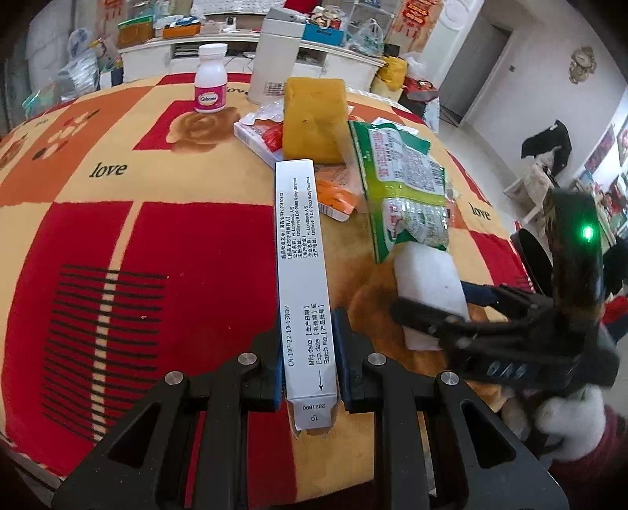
For the log: distance between the flat box at (x=255, y=137) and the pink-labelled pill bottle at (x=210, y=79)? -> Straight line: 0.139 m.
In this picture, how far from the camera is the pink-labelled pill bottle at (x=210, y=79)? -> It's about 0.247 m away.
Compare the depth of the long white medicine box at (x=300, y=254) and the white flask at (x=274, y=58); which is closer to the camera? -> Going with the long white medicine box.
The yellow sponge at (x=314, y=113) and point (x=305, y=305): which of them is farther from the lens? -> That would be the yellow sponge at (x=314, y=113).
Tell me the distance from the viewpoint to point (x=233, y=180). -> Point (x=233, y=180) sits about 0.221 m away.
dist the yellow sponge at (x=314, y=113) to the white flask at (x=274, y=58)? -> Estimated: 0.181 m.
Would you say the orange packet at (x=333, y=197) or point (x=502, y=372) is farther from the camera? -> The orange packet at (x=333, y=197) is the more distant one.
